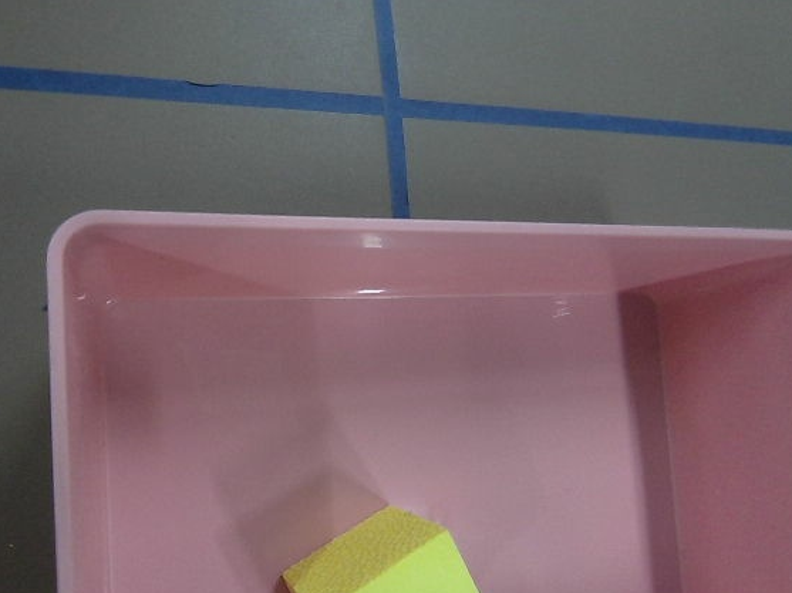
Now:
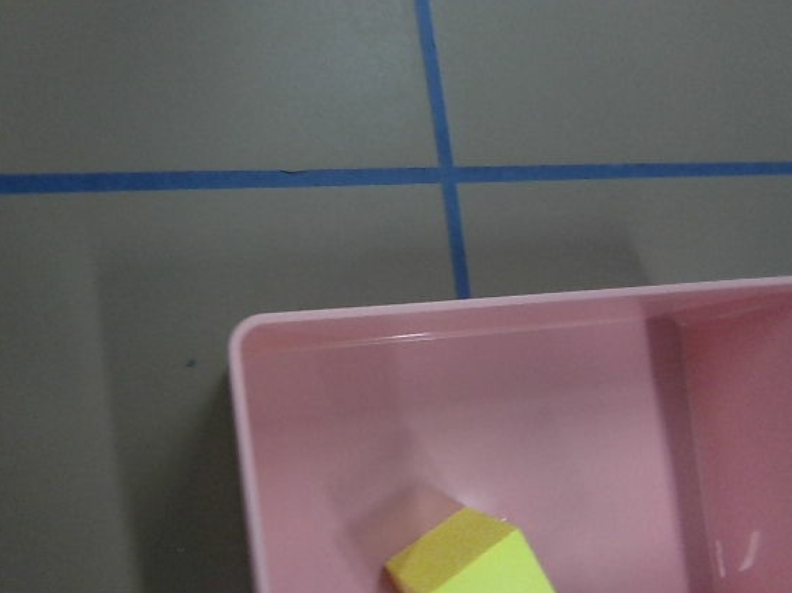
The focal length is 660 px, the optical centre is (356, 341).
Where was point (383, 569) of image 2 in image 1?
[280, 580]
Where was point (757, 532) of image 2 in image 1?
[737, 551]
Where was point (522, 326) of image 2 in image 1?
[470, 290]
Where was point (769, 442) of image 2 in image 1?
[757, 443]
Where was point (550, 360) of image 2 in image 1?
[503, 335]
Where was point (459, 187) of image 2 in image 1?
[406, 122]
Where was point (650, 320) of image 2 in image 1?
[622, 294]
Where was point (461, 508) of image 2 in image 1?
[385, 506]
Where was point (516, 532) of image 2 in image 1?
[444, 536]
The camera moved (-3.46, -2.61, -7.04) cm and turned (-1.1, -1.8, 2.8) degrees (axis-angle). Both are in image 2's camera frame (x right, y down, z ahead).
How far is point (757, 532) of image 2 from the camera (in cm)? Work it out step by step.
In image 1: (737, 551)
Lens distortion: small
With the camera's turn undone = (737, 551) rotated by (1.1, 1.8, -2.8) degrees = (773, 521)
Shift in x = 773 − 757 = 16 px
Pixels from centre = 773 − 356 = 417 px
Depth = (focal length × move right − pixels from centre × move ahead) ÷ shift = (660 × (-3.46) − 417 × (-7.04)) ÷ 16 = (-2283.6 − (-2935.68)) ÷ 16 = 652.08 ÷ 16 = 40.8 cm
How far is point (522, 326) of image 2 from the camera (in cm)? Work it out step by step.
In image 1: (470, 290)
Lens distortion: small
With the camera's turn undone = (470, 290) rotated by (1.1, 1.8, -2.8) degrees = (489, 271)
Shift in y = 271 − 326 = -55 px
Pixels from centre = 271 − 341 = -70 px
Depth = (focal length × move down − pixels from centre × move ahead) ÷ shift = (660 × (-2.61) − (-70) × (-7.04)) ÷ (-55) = (-1722.6 − 492.8) ÷ (-55) = -2215.4 ÷ (-55) = 40.3 cm
